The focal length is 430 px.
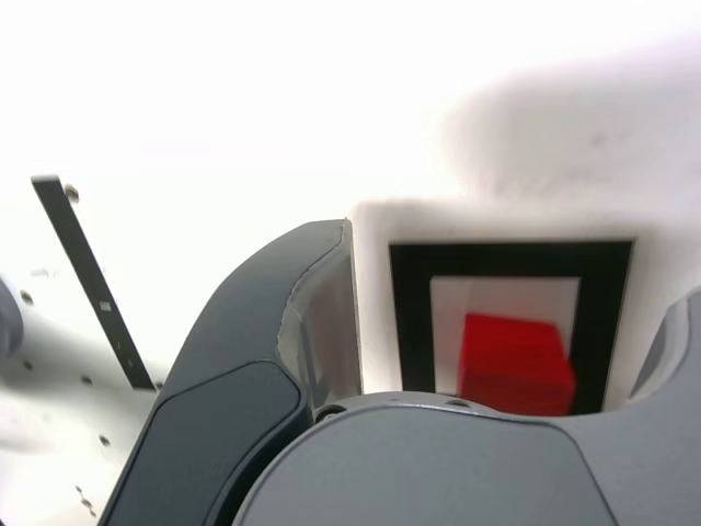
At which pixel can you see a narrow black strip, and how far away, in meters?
(93, 283), 0.254 meters

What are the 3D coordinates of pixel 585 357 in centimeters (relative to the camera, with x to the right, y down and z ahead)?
(10.9, 4.3, 19.5)

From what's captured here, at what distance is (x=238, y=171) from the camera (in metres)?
0.194

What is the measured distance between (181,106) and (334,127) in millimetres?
70

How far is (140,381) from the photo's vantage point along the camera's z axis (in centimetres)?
28.8

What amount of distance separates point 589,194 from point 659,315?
0.063 m

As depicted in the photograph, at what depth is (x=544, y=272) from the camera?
18.0 cm

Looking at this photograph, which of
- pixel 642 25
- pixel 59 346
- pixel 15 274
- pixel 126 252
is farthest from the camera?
pixel 59 346

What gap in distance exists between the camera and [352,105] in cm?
16.8

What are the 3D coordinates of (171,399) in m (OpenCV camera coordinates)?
(-0.029, 0.022, 0.070)

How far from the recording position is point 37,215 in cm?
23.9

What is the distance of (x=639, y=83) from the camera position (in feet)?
0.463

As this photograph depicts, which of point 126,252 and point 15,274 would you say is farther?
point 15,274

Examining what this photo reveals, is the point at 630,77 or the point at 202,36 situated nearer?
the point at 630,77

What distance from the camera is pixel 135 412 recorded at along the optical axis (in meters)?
0.307

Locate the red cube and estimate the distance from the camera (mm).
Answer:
(515, 363), 170 mm

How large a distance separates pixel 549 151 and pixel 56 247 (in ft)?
0.861

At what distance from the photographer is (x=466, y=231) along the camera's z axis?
0.593 feet

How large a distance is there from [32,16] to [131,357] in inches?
7.59
